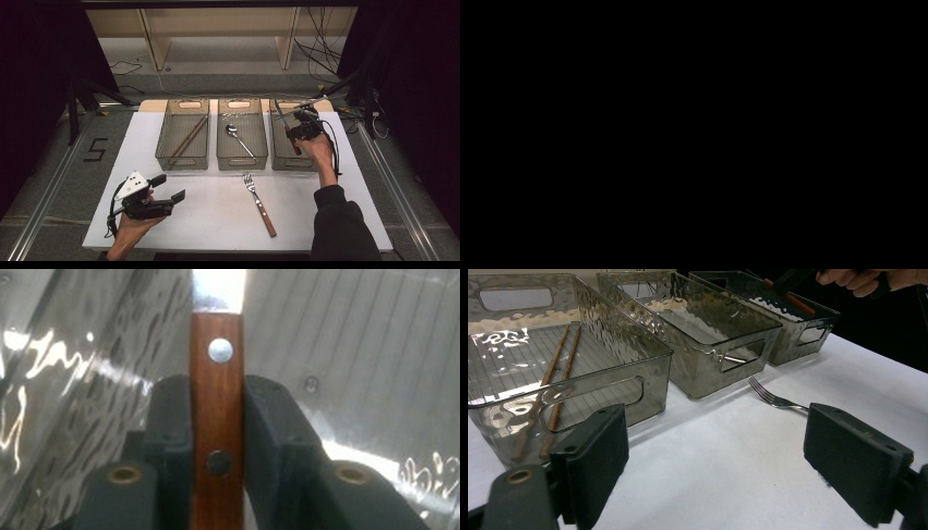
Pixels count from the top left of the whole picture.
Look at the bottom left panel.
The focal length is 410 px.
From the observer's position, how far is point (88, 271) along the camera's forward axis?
0.16m

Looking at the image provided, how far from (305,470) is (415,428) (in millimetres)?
149

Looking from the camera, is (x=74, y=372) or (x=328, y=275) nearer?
(x=74, y=372)

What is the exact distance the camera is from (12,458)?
145 mm

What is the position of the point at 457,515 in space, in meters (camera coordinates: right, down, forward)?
(0.096, 0.049, 0.190)

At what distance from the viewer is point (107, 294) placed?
0.599 ft

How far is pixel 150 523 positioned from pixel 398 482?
16.5 centimetres

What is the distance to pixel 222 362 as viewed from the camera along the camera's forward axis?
84 millimetres

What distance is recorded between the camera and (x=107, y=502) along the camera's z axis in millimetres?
60

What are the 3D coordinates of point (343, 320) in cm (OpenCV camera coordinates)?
(5.7, -4.1, 21.8)

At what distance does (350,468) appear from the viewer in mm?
73

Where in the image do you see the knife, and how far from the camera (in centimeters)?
(216,275), 8.5 centimeters

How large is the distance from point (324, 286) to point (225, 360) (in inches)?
6.21

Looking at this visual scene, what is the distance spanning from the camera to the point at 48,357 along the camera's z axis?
0.15m

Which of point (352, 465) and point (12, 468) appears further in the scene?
point (12, 468)

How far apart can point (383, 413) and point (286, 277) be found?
0.282 ft

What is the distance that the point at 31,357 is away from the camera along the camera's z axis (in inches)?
5.37

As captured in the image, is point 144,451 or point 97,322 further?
point 97,322
